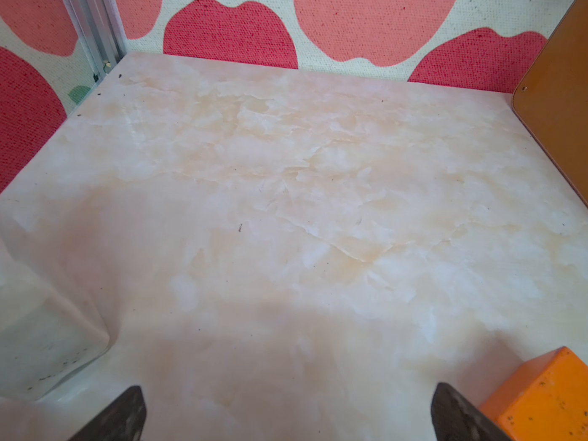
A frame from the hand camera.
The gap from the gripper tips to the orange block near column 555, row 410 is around 123 millimetres.
